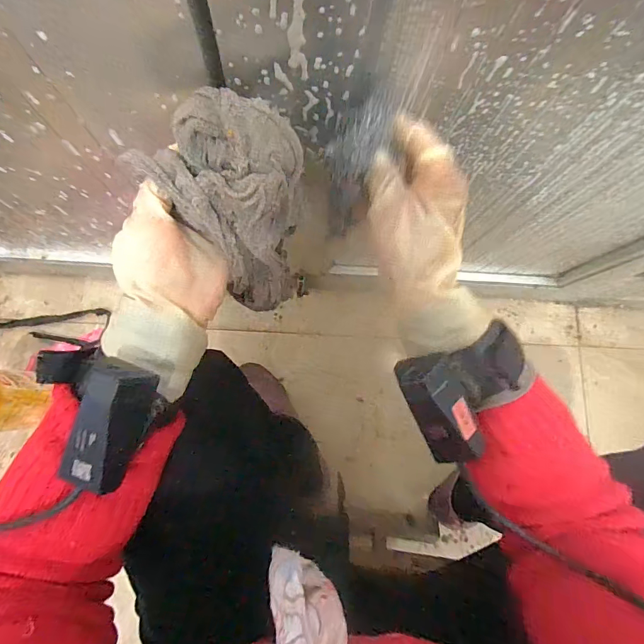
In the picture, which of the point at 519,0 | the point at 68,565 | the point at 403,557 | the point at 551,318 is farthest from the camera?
the point at 551,318

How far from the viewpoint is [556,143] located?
31.1 centimetres

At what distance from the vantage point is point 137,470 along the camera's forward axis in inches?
9.88

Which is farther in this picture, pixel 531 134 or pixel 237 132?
pixel 531 134

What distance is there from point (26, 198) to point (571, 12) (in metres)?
0.51

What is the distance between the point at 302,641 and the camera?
0.20 m

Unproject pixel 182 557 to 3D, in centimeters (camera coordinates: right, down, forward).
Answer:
(-14.6, 24.4, 42.0)

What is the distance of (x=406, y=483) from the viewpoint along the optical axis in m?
0.66

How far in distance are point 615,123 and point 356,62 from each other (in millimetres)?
204

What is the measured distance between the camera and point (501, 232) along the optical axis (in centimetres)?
48.1

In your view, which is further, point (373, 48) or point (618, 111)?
point (618, 111)

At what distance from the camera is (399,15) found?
7.95 inches

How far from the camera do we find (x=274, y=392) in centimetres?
65.3

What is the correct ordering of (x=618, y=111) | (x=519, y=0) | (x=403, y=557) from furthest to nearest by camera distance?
(x=403, y=557), (x=618, y=111), (x=519, y=0)

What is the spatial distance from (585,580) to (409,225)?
8.58 inches

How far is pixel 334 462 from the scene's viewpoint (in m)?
0.68

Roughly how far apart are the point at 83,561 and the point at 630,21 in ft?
1.39

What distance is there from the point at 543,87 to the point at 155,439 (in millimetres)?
335

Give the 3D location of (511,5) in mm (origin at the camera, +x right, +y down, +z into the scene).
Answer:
(95, -160, 197)

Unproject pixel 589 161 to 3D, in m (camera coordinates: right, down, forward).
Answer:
(0.221, -0.133, 0.332)

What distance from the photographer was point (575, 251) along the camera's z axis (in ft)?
1.73

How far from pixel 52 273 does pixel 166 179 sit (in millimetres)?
587

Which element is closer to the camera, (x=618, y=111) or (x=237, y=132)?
(x=237, y=132)
